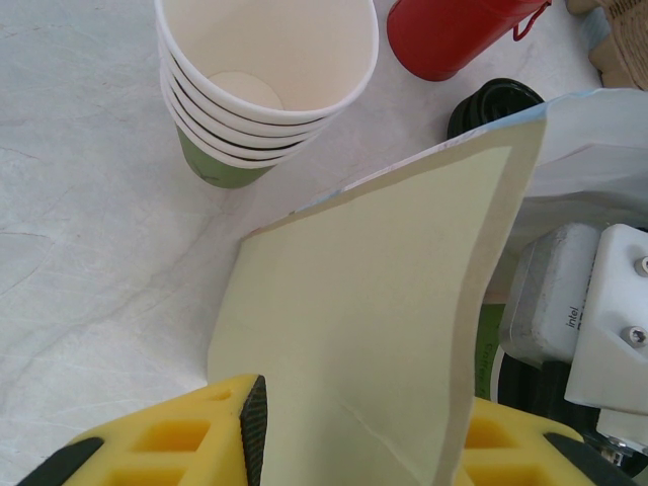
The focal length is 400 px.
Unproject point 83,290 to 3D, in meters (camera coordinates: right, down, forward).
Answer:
(-0.161, 0.031, 0.270)

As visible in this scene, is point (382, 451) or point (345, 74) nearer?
point (382, 451)

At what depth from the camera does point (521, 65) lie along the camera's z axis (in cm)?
43.4

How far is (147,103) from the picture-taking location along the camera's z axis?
11.73 inches

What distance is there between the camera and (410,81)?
0.38 meters

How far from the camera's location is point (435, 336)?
6.1 cm

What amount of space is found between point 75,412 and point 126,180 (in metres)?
0.16

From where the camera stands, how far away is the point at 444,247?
2.59 inches

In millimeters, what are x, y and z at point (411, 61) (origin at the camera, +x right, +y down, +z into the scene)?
(88, -172, 372)

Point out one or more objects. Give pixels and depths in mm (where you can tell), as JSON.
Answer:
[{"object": "red mug", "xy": [456, 35], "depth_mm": 328}, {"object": "table", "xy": [81, 252], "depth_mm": 272}, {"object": "paper bag", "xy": [385, 304]}]

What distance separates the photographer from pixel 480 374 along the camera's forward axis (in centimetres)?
19.3

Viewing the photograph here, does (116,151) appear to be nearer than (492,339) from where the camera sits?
No

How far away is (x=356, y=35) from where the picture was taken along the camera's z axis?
173mm

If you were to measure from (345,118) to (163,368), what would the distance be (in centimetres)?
25.1

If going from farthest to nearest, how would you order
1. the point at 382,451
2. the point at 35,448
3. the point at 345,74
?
1. the point at 35,448
2. the point at 345,74
3. the point at 382,451

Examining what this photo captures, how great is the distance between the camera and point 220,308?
0.30m

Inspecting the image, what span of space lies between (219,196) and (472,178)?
10.41 inches

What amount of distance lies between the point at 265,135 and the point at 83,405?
0.734 feet
